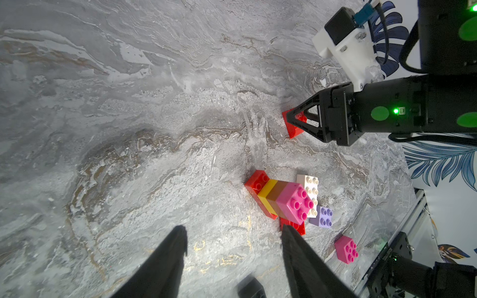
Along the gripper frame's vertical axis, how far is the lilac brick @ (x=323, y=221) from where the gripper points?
down 6.3 inches

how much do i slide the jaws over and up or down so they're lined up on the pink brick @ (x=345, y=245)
right 8.2 inches, down 8.5 inches

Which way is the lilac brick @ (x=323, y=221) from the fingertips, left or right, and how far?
right 6.1 inches

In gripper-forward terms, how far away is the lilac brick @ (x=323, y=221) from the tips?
5.4 inches

